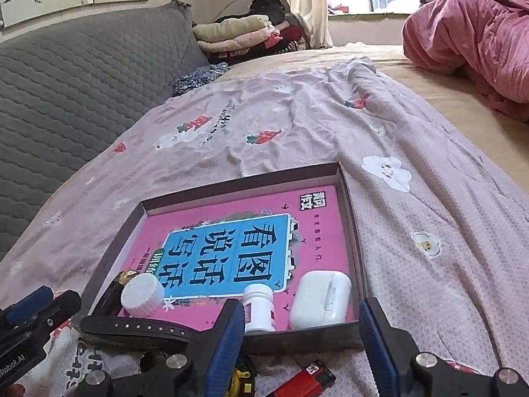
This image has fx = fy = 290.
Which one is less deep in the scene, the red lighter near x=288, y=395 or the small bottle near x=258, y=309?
the red lighter

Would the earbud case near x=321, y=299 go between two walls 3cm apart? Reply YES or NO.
NO

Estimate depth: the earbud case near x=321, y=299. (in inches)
roughly 8.4in

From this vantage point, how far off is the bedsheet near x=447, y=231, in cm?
roughly 28.3cm

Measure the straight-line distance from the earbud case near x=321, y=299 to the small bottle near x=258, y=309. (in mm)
roughly 49mm

